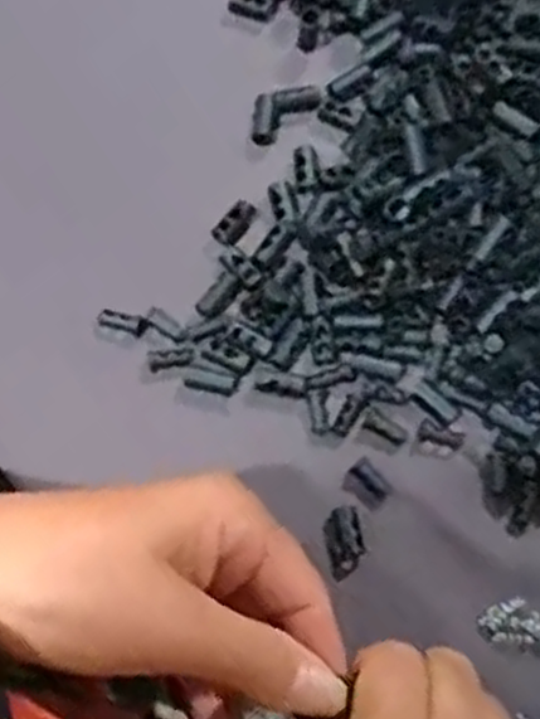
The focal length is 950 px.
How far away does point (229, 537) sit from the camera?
276mm

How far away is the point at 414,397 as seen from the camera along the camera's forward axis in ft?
1.200

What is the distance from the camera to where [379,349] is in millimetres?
369

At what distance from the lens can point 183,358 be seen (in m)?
0.364

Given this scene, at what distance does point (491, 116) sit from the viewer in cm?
38.4

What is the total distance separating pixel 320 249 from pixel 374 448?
3.12 inches

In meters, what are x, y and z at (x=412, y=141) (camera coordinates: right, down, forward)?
(0.052, -0.079, 0.368)

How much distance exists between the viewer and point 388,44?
1.359 feet

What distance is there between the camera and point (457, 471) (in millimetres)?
361

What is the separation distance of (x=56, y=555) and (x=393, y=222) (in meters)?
0.186

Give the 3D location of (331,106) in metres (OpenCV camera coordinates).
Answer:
(0.024, -0.101, 0.402)

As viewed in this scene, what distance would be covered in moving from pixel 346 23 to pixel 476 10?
0.173 ft

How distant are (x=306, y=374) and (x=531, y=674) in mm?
136

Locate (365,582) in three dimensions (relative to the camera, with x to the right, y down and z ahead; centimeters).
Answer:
(3.5, 8.2, 34.4)

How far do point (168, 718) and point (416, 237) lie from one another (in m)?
0.197

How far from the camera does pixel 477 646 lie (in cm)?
34.0

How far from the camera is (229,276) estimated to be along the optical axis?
372 millimetres

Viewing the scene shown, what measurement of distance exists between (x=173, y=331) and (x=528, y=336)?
13.2 centimetres
